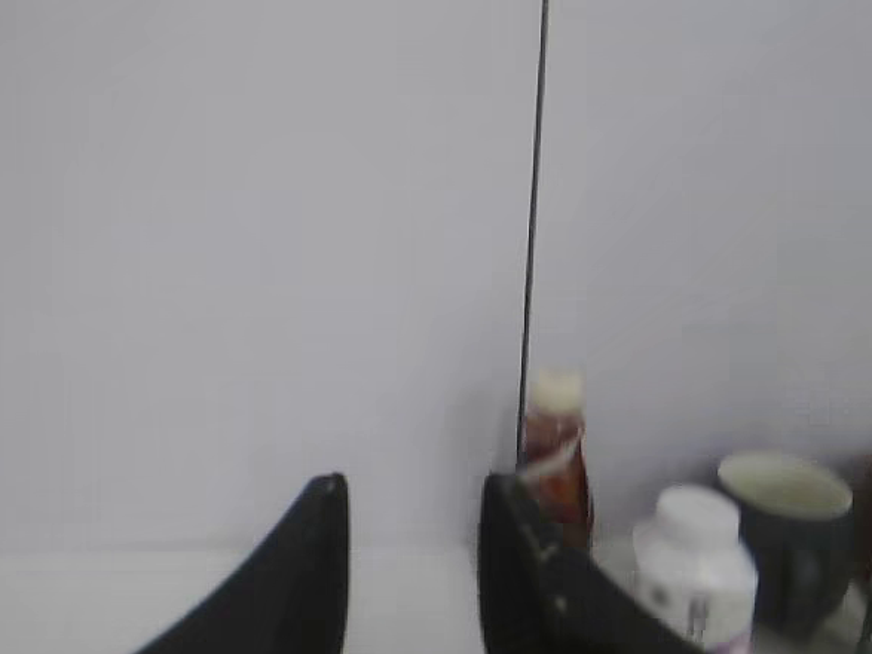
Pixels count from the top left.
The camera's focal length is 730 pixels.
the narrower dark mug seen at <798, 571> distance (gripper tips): 15.6 inches.
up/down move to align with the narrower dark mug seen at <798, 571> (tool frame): Down 8.2 inches.
